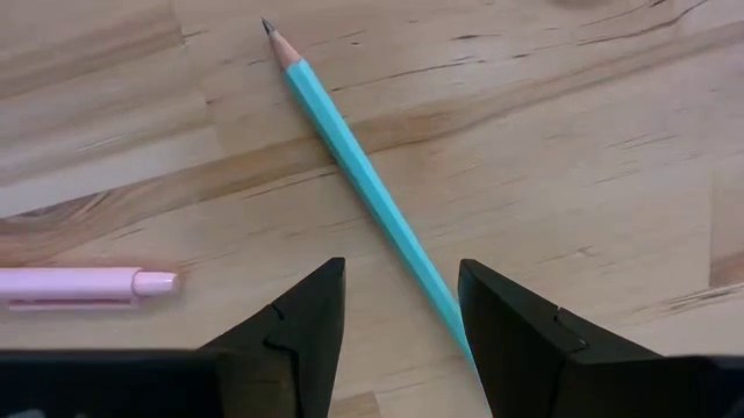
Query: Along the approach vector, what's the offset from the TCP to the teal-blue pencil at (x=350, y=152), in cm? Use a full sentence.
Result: The along-axis distance from the fingertips to the teal-blue pencil at (x=350, y=152) works out to 0.8 centimeters.
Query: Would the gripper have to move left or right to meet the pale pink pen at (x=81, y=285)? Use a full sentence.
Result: To bring the tool in line with the pale pink pen at (x=81, y=285), nudge it left.
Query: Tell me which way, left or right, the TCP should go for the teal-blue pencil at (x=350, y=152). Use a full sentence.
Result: Horizontally, the teal-blue pencil at (x=350, y=152) is offset from the gripper to the left.
